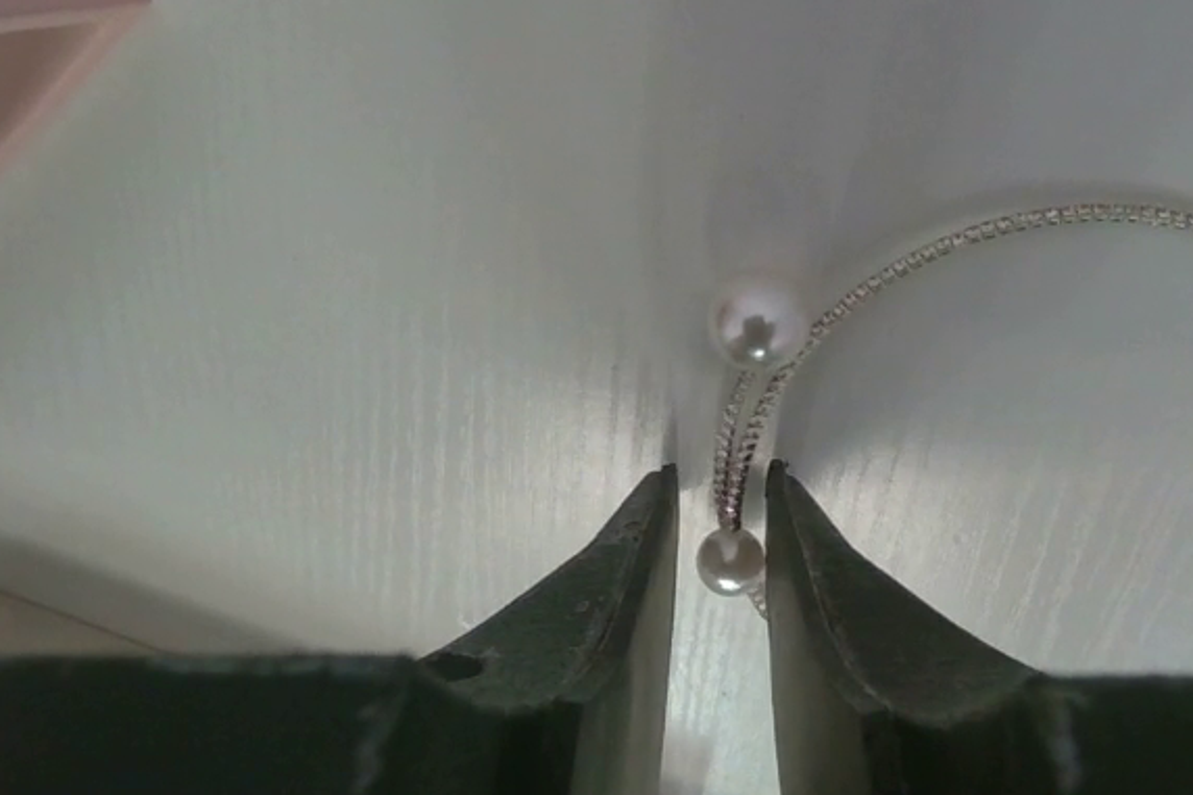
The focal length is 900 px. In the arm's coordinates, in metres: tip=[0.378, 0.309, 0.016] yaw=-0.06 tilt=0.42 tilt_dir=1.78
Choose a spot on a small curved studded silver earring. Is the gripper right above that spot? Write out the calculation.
Small curved studded silver earring: at (768, 334)
Spot straight below the gripper: (723, 474)
Gap right in the picture: about 0.007 m
Gap up in the picture: about 0.026 m
Picture right, in the arm's axes = (cos(yaw), sin(yaw)) = (cos(-0.06), sin(-0.06)) = (0.998, -0.060)
Picture up, in the arm's axes = (-sin(yaw), cos(yaw)) = (0.060, 0.998)
Move = gap right * picture right + gap up * picture up = 0.007 * (0.998, -0.060) + 0.026 * (0.060, 0.998) = (0.009, 0.026) m
Goal = tip + move = (0.378, 0.309) + (0.009, 0.026) = (0.387, 0.335) m
Distance to move = sqrt(0.009^2 + 0.026^2) = 0.028 m
Lined up (within 0.02 m)? 0.028 >= 0.02, so no
